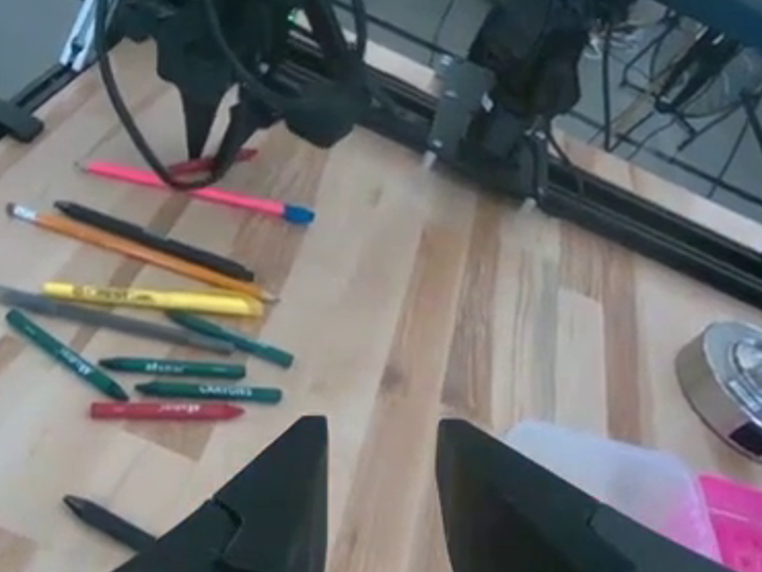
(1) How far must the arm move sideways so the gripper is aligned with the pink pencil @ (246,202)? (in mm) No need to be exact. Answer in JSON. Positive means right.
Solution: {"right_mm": -71}
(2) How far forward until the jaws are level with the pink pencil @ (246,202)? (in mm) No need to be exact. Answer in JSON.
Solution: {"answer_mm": 427}
